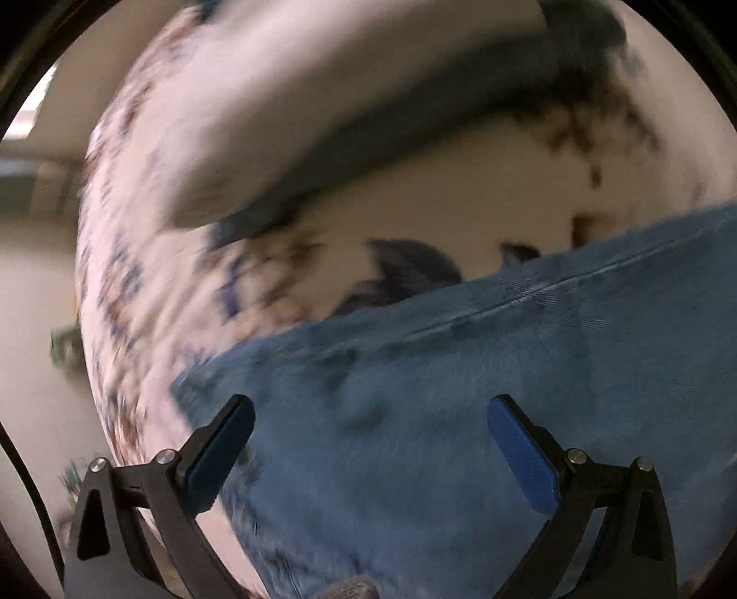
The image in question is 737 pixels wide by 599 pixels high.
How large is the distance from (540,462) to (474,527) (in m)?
0.102

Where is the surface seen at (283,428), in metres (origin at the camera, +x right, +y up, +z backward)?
(-0.058, -0.074, -0.170)

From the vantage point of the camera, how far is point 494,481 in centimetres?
12.2

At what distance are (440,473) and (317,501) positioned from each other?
0.293ft

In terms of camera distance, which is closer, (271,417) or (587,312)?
(587,312)

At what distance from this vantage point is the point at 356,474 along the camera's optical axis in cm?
15.1

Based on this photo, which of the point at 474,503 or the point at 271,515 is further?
the point at 271,515

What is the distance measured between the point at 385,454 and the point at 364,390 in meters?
0.039

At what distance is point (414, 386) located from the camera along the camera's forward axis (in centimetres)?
14.3

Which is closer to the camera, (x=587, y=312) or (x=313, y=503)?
(x=587, y=312)

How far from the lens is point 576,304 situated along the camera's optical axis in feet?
0.372

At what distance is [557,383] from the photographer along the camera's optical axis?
11.5 centimetres

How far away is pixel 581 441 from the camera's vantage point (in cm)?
10.4

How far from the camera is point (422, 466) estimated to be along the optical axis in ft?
0.451

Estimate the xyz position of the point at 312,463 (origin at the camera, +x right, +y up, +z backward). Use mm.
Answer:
(-37, -95, -162)

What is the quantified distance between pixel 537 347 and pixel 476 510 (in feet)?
0.317

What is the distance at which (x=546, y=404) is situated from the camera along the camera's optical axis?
0.378 feet

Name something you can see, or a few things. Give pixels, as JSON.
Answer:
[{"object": "floral bedspread", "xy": [415, 221]}]
